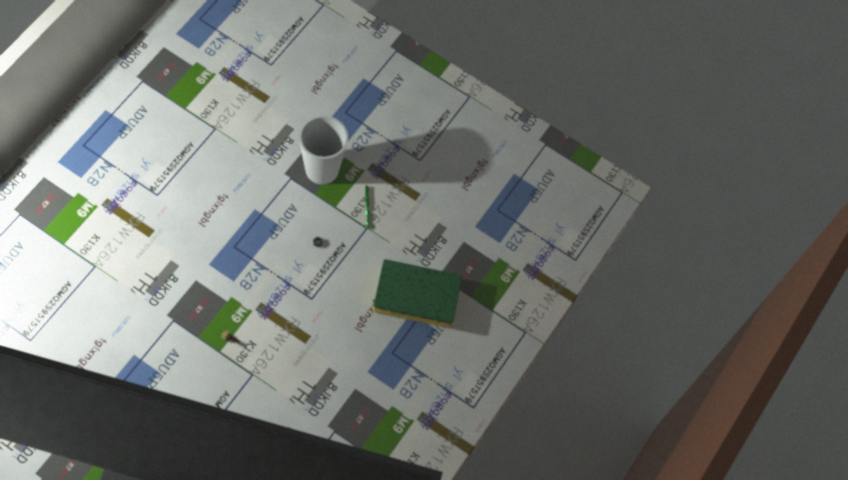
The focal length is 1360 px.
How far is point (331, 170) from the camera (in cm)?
192.1
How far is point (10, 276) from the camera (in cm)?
186.5
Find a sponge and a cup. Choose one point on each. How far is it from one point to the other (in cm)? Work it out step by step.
Sponge: pixel (417, 293), depth ~ 188.2 cm
Cup: pixel (323, 143), depth ~ 195.2 cm
Offset in the image plane ~ 25.2 cm
Depth offset = 195.2 - 188.2 = 7.0 cm
Total distance = sqrt(offset in the image plane**2 + depth offset**2) = sqrt(25.2**2 + 7.0**2) = 26.2 cm
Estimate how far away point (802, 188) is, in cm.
297.3
